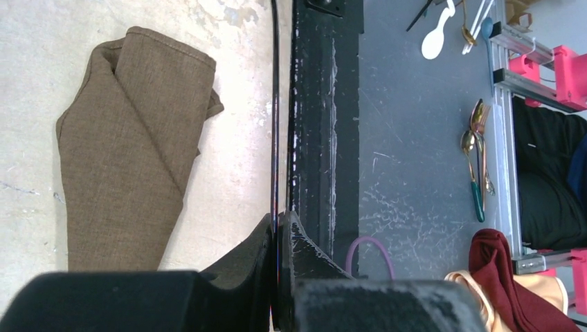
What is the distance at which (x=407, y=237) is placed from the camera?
0.488 m

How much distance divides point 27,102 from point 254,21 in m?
0.266

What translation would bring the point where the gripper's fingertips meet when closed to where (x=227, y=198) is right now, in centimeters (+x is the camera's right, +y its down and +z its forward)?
(-7.7, 1.1, 20.7)

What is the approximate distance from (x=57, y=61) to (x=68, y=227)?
16.2 centimetres

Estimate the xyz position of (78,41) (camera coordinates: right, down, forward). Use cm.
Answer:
(-22.0, -12.7, 29.5)

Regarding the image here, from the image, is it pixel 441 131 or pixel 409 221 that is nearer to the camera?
pixel 409 221

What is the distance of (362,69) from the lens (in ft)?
1.561

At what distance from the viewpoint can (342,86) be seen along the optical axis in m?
0.451

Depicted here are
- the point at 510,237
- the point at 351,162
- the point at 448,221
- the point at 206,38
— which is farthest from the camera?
the point at 510,237

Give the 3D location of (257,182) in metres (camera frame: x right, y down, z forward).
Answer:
(-0.051, 0.017, 0.376)

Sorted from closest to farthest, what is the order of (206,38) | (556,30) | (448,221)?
1. (206,38)
2. (448,221)
3. (556,30)

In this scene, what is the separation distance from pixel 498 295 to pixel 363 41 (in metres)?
0.489

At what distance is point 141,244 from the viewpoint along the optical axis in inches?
10.87

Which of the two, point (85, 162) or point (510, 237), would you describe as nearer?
point (85, 162)

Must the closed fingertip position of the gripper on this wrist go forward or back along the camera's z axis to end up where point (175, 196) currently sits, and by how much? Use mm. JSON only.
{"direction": "forward", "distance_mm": 154}

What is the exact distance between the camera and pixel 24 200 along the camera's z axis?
26.3 cm

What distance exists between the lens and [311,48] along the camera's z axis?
43.2 cm

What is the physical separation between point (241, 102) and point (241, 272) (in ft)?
1.056

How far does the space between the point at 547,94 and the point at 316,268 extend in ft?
3.080

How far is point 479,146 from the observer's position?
0.602m

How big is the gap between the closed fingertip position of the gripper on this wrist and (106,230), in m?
0.202

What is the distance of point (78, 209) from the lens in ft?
0.838

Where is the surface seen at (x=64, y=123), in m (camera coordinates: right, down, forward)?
(-0.211, -0.041, 0.266)

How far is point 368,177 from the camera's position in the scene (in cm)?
45.8

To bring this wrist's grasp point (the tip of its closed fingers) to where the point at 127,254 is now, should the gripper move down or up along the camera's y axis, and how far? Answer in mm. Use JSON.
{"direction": "down", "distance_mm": 54}

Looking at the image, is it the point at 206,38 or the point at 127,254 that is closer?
the point at 127,254

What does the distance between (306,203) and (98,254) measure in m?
0.238
